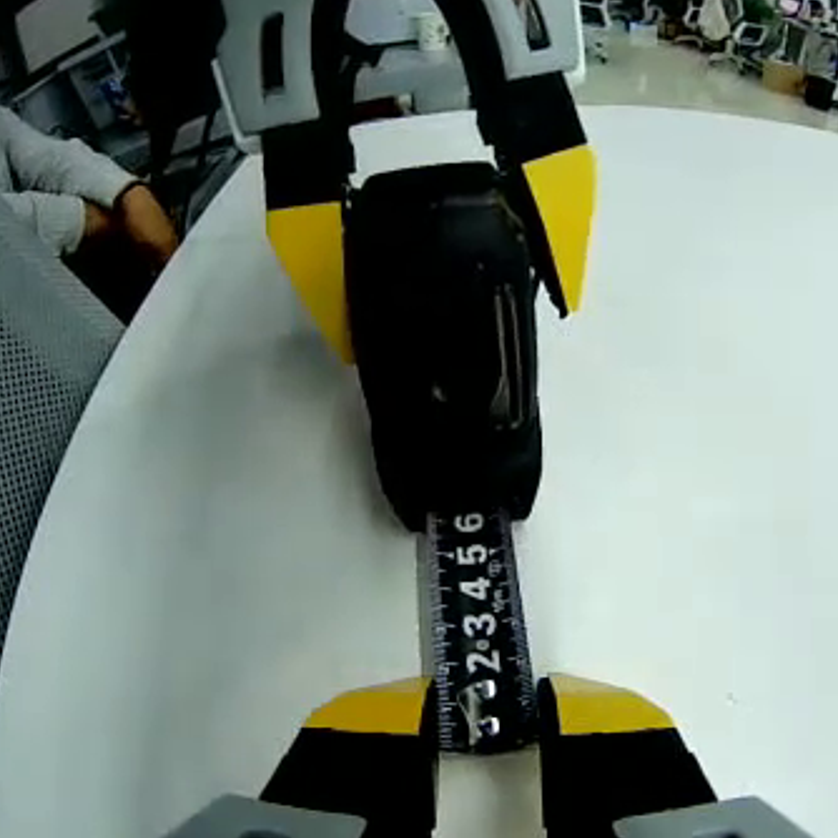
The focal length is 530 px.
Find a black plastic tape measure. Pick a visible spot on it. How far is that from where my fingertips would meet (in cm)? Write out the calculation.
Where the fingertips would meet: pixel (489, 673), depth: about 12.5 cm
Black plastic tape measure: pixel (477, 610), depth: about 12.7 cm
Ahead = object depth - fingertip depth = 12.7 - 12.5 = 0.2 cm
Right of the fingertips: about -0.3 cm
Down from the fingertips: about -1.7 cm
Total distance = sqrt(ahead^2 + right^2 + down^2) = sqrt(0.2^2 + (-0.3)^2 + (-1.7)^2) = 1.7 cm
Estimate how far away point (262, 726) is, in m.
0.118
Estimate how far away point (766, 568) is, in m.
0.138
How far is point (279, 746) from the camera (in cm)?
11.5
